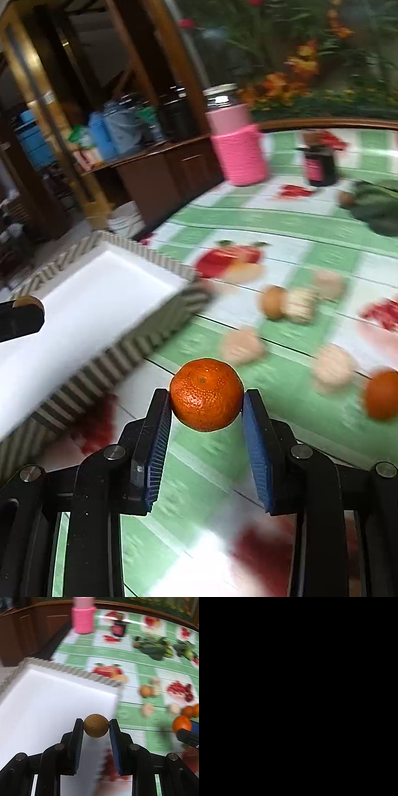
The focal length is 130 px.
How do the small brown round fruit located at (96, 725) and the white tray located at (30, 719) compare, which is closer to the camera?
small brown round fruit
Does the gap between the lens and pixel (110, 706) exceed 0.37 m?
no
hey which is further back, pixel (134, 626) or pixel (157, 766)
pixel (134, 626)
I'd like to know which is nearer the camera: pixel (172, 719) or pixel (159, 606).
pixel (172, 719)
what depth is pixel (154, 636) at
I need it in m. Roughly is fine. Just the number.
0.51
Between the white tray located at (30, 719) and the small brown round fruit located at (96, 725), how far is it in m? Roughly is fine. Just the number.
0.15
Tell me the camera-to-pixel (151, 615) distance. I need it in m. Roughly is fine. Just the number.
1.00
